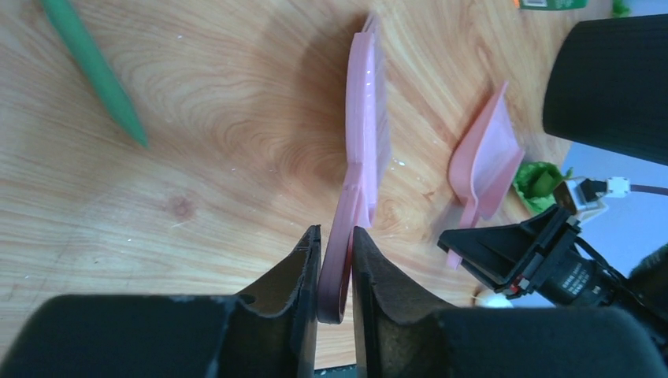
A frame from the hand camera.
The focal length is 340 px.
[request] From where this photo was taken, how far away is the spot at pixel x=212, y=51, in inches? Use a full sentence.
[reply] The spot at pixel x=212, y=51 lies at roughly 6.6 inches from the camera.
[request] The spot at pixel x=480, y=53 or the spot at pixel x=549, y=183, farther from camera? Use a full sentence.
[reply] Of the pair the spot at pixel x=480, y=53 and the spot at pixel x=549, y=183, the one farther out is the spot at pixel x=549, y=183.
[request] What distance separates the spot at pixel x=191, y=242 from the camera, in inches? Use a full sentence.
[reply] In this image, the depth of the spot at pixel x=191, y=242 is roughly 7.6 inches.
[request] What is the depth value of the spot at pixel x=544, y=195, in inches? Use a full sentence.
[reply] From the lens, the spot at pixel x=544, y=195 is about 20.2 inches away.
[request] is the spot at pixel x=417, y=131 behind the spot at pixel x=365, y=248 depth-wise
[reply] yes
